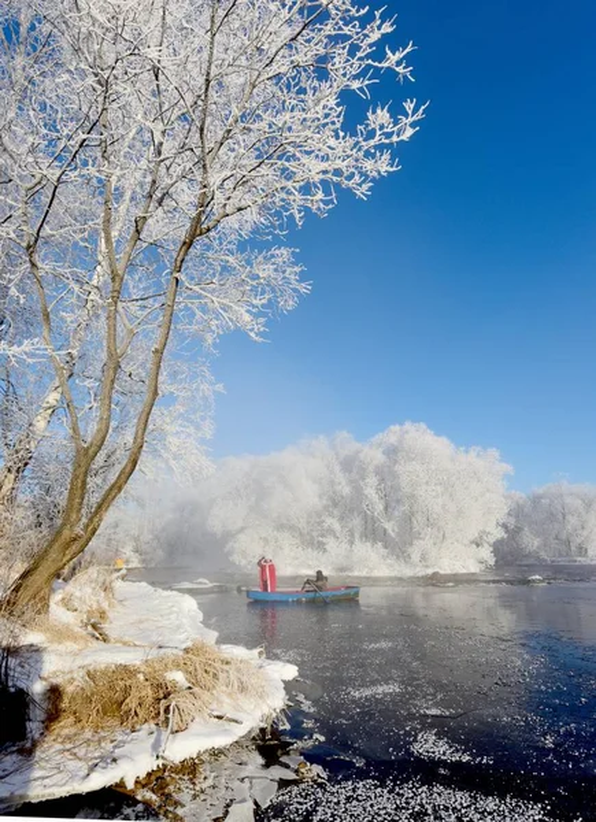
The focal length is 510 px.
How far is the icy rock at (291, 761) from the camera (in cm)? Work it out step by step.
Edge pixels: (281, 761), (304, 759)
Physical span ≈ 28.0 cm
Span in the image = √((304 - 281)² + (761 - 759)²) = 23 px
Depth = focal length · physical span / span in the image = 510 · 28.0 / 23 = 620.9 cm
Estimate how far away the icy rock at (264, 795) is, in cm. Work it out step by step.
Edge pixels: (263, 778), (263, 808)
Physical span ≈ 31.0 cm
Span in the image = 808 - 778 = 30 px
Depth = focal length · physical span / span in the image = 510 · 31.0 / 30 = 527.0 cm
